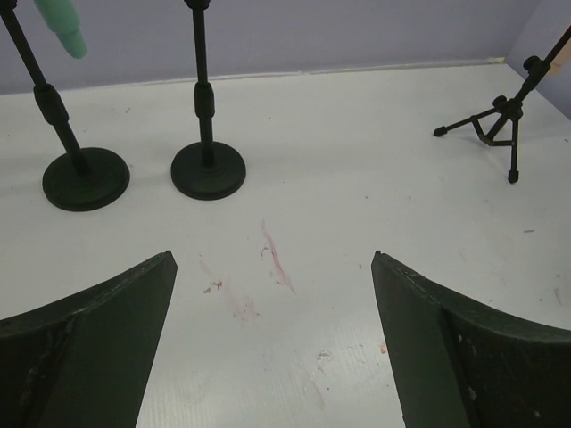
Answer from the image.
The surface at (157, 73) appears at a camera distance of 64.2 centimeters.
The surface at (409, 80) appears at a camera distance of 75.6 centimeters.
The surface at (257, 262) appears at a camera distance of 45.1 centimeters.
The surface at (484, 89) appears at a camera distance of 77.4 centimeters.
The surface at (544, 234) appears at a camera distance of 54.0 centimeters.
The surface at (323, 251) appears at a camera distance of 47.3 centimeters.
